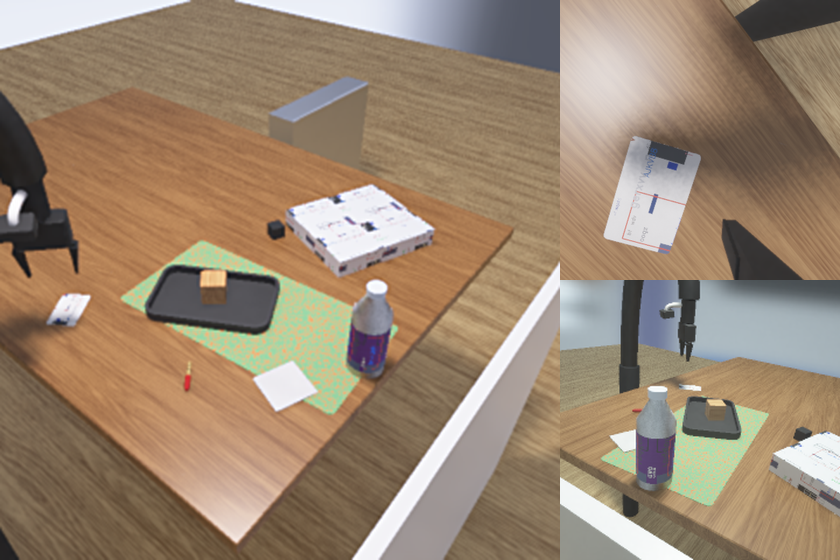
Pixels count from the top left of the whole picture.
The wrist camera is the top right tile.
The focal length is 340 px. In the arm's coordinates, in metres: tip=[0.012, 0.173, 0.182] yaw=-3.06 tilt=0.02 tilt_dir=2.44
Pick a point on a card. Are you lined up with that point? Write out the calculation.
Card: at (651, 194)
Spot straight below the gripper: (648, 156)
Error right in the picture ~ 0.003 m
Error up in the picture ~ -0.030 m
Picture right, in the arm's axes = (cos(yaw), sin(yaw)) = (cos(-3.06), sin(-3.06)) = (-0.997, -0.082)
Picture up, in the arm's axes = (-sin(yaw), cos(yaw)) = (0.082, -0.997)
Move = error right * picture right + error up * picture up = 0.003 * (-0.997, -0.082) + (-0.030) * (0.082, -0.997) = (-0.005, 0.030) m
Goal = tip + move = (0.012, 0.173) + (-0.005, 0.030) = (0.007, 0.203) m
Distance to move = sqrt((-0.005)**2 + 0.030**2) = 0.030 m
Lined up (within 0.02 m)? 0.030 >= 0.02, so no
